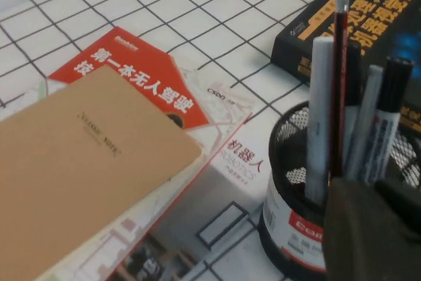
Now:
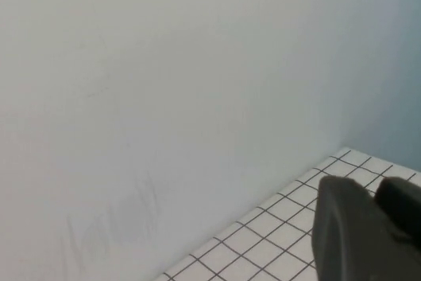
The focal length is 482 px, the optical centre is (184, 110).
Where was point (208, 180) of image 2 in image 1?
out of view
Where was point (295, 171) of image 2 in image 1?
out of view
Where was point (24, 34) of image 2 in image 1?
out of view
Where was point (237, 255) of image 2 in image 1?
out of view
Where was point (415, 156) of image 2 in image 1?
out of view
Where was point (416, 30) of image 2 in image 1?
out of view
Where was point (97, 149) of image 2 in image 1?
out of view
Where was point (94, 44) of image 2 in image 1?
out of view
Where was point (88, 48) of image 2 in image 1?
out of view
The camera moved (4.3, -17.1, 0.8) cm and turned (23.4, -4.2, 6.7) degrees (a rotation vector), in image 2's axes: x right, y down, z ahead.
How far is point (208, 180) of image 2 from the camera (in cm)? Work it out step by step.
Same point in image 1: out of view, so can't triangulate
Estimated depth ≈ 70.3 cm
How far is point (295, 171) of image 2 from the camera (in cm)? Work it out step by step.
Same point in image 1: out of view, so can't triangulate
Estimated depth ≈ 83.0 cm
